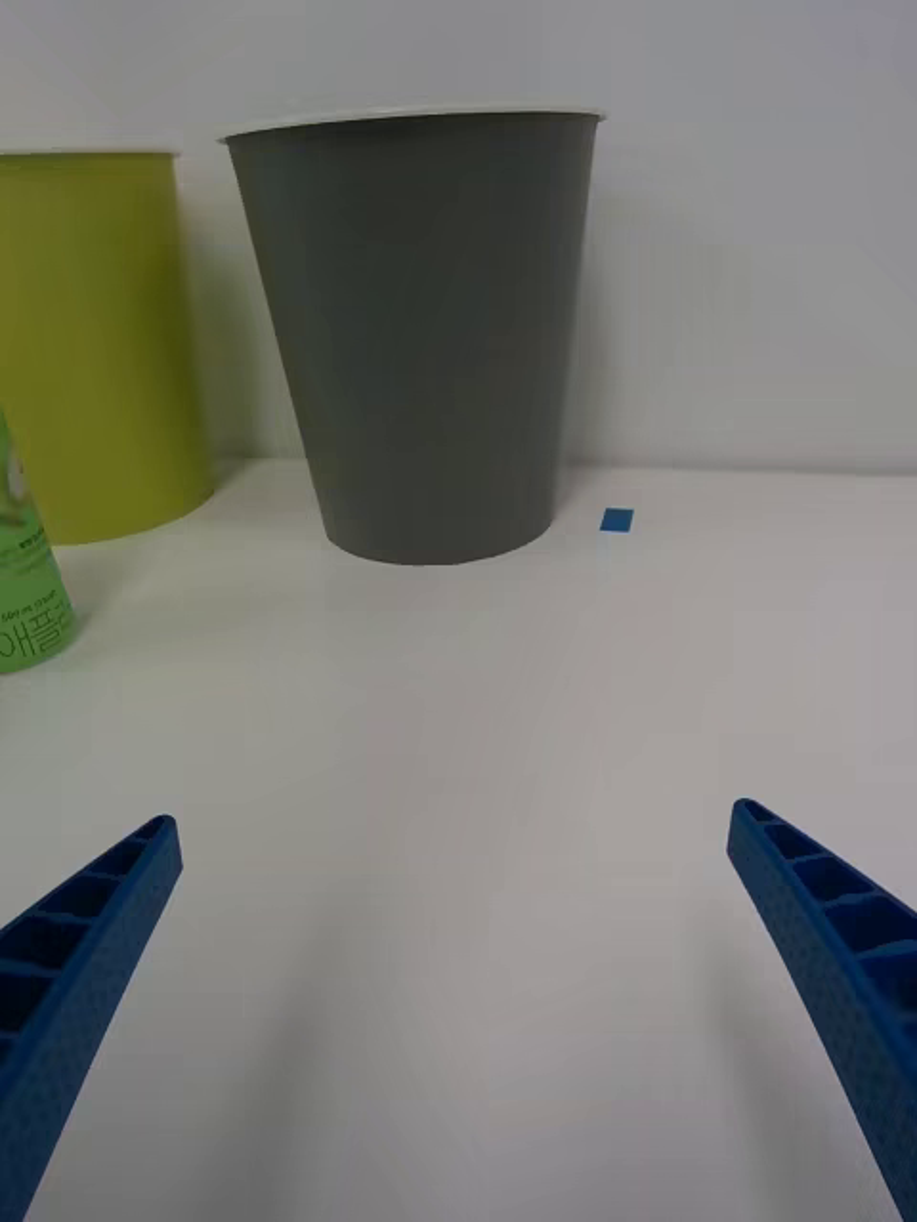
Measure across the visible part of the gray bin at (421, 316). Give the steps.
Real size ≈ 22.8 cm
Edge pixels: (413, 116), (432, 562)
Apparent size = √((432 - 413)² + (562 - 116)²) = 446 px
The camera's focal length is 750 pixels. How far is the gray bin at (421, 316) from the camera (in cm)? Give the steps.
Distance from the camera = focal length · real size / apparent size = 750 · 22.8 / 446 = 38.3 cm
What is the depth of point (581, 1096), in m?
0.190
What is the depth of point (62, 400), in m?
0.459
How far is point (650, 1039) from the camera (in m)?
0.202
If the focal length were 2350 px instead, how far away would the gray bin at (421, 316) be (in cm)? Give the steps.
Distance from the camera = focal length · real size / apparent size = 2350 · 22.8 / 446 = 120.1 cm
